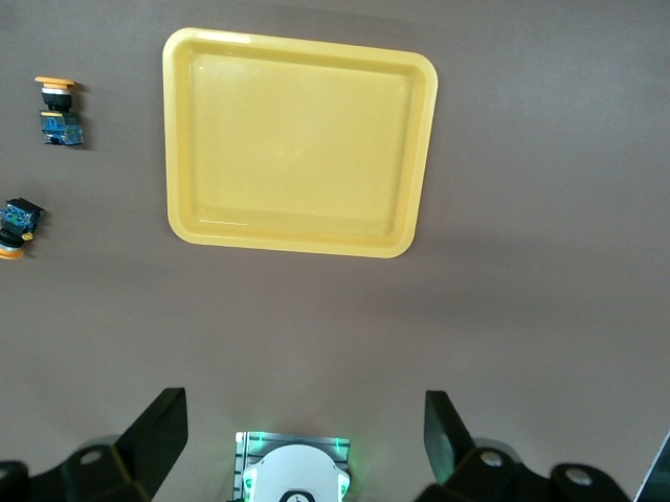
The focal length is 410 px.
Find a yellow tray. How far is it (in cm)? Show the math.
Location: (299, 142)
Endpoints: (165, 133), (426, 157)
Apparent span = √((426 - 165)² + (157 - 133)²) = 262 px
Actual span ≈ 33.4 cm
Distance from the camera = focal length · actual span / apparent span = 410 · 33.4 / 262 = 52.3 cm
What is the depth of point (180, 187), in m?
0.53
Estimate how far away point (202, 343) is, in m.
0.63
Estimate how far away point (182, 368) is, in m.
0.64
